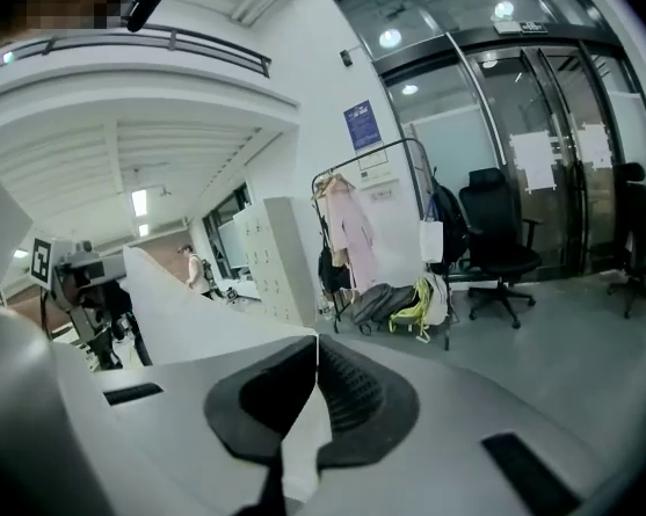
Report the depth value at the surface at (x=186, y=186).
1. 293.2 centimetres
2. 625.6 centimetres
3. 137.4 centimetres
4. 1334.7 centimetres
1. 293.2 centimetres

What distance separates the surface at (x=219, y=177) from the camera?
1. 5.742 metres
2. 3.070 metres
2. 3.070 metres

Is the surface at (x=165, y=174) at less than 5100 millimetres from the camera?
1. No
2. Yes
2. Yes

